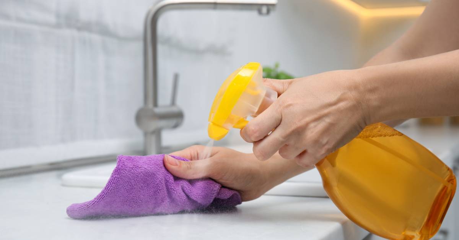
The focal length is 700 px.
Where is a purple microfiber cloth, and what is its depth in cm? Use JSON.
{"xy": [152, 191], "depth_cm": 75.0}
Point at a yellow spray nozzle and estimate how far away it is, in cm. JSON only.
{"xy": [236, 100], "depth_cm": 69.3}
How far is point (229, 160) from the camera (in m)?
0.815
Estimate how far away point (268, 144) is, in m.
0.708
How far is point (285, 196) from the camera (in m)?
0.902
